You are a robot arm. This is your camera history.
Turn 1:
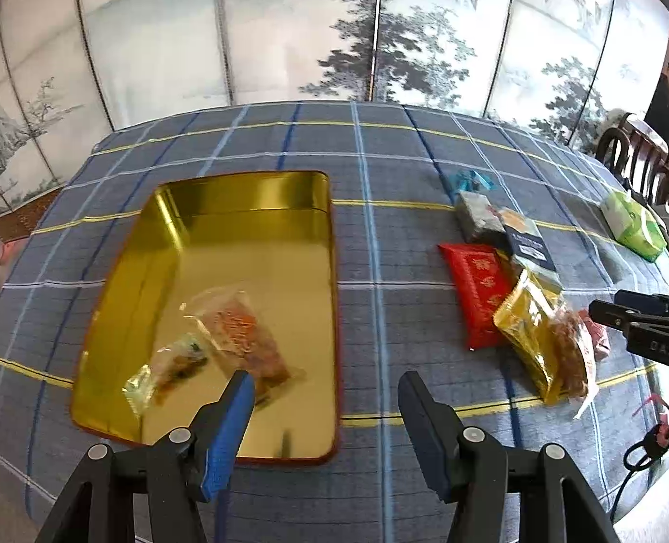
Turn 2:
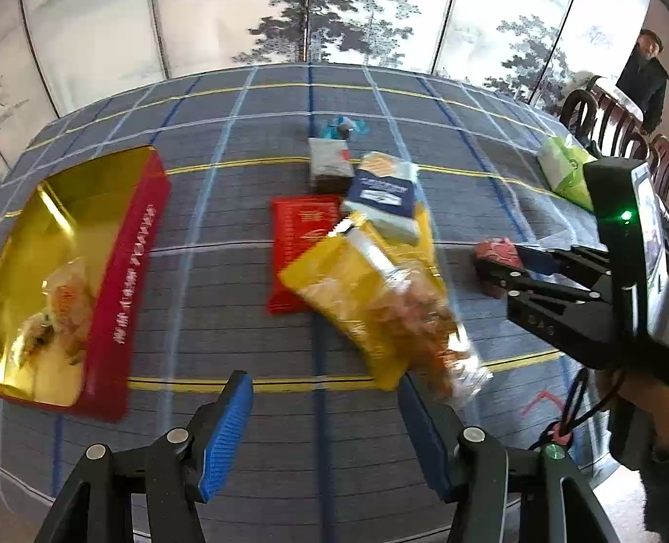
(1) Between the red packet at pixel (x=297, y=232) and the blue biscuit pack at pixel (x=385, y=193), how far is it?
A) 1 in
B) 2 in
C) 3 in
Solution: C) 3 in
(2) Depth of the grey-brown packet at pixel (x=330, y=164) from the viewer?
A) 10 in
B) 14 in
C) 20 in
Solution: A) 10 in
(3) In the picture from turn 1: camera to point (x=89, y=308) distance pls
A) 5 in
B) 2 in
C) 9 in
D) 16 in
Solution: C) 9 in
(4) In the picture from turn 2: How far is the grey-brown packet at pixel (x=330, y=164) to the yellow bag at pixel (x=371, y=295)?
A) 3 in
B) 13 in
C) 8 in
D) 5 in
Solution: D) 5 in
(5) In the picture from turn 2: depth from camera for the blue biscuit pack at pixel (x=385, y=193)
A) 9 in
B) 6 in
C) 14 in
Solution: A) 9 in
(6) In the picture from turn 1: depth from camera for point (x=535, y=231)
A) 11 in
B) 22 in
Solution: A) 11 in
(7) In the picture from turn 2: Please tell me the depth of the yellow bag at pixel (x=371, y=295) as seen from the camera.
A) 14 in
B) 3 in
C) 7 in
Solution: C) 7 in
